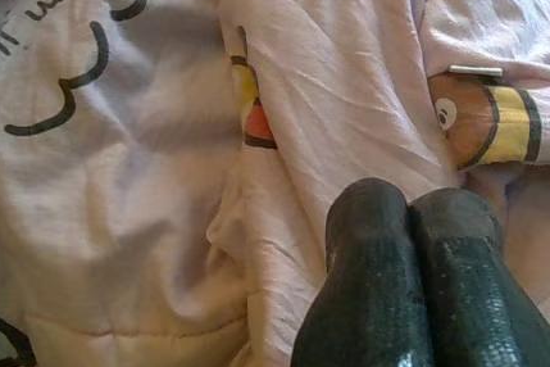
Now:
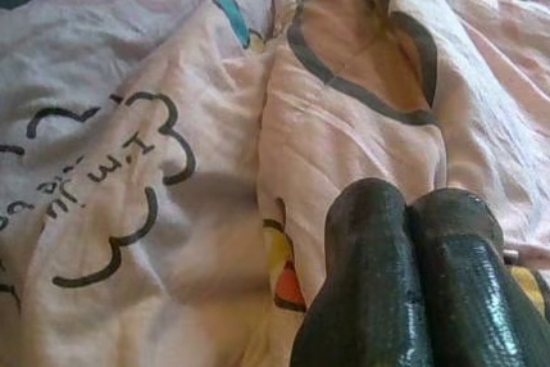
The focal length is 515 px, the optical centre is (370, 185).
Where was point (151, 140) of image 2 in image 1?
out of view
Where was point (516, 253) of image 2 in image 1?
[500, 71]
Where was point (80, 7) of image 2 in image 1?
out of view
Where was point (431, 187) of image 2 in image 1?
[409, 3]
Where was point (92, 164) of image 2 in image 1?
[30, 1]
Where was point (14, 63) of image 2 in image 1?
out of view
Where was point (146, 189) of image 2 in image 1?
[92, 24]
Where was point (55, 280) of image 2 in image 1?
[7, 128]
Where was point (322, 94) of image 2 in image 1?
out of view
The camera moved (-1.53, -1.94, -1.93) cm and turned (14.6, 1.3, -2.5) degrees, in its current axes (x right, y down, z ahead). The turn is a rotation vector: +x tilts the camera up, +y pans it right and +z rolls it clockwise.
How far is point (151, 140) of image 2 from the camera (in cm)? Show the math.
Match in image 1: out of view, so can't triangulate
Depth by eye ≈ 26.7 cm
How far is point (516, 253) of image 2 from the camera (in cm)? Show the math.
Match in image 1: (500, 71)
Lens distortion: small
Without the rotation = (500, 71) rotated by (-14.6, -1.3, 2.5) degrees = (487, 210)
Parallax in y = 210 - 253 = -43 px
Pixels from centre = 210 - 185 = 25 px
Depth = (focal length · move down - pixels from centre · move ahead) / parallax = (515 · (-1.94) - 25 · (-1.93)) / (-43) = (-999.1 - (-48.25)) / (-43) = -950.85 / (-43) = 22.1 cm
